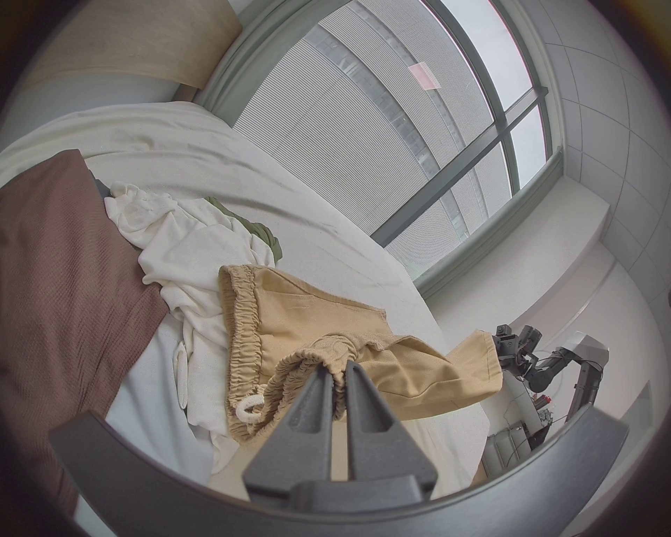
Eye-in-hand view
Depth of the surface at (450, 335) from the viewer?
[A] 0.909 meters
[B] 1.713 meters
B
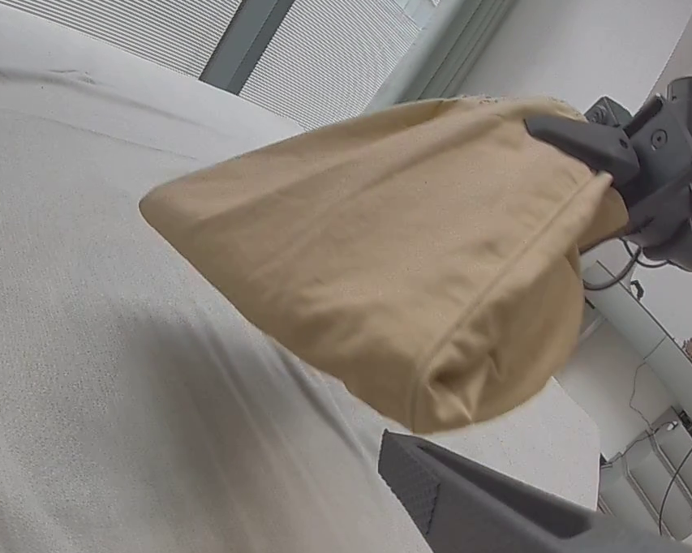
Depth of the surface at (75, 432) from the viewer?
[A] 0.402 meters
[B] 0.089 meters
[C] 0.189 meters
C
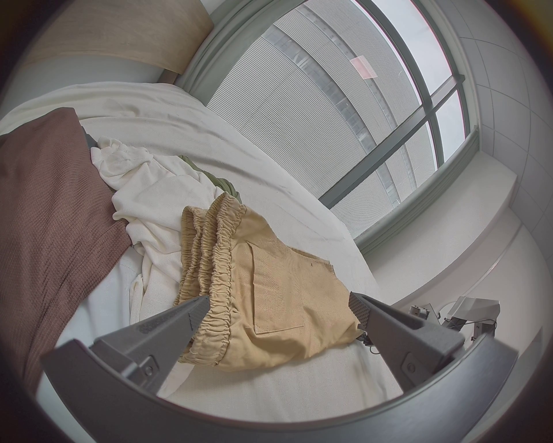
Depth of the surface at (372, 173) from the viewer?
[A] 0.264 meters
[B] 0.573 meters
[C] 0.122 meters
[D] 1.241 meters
D
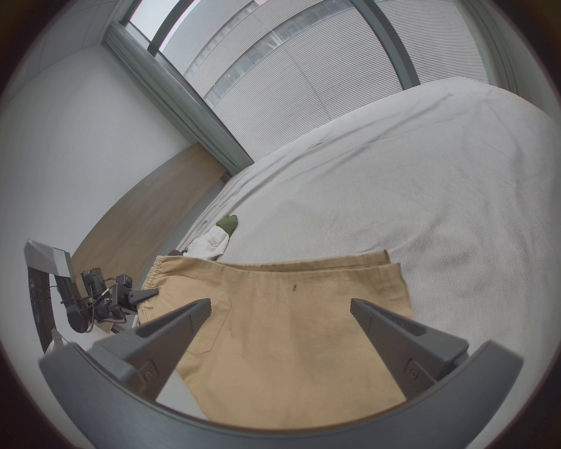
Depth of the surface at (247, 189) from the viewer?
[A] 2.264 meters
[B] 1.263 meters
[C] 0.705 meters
C
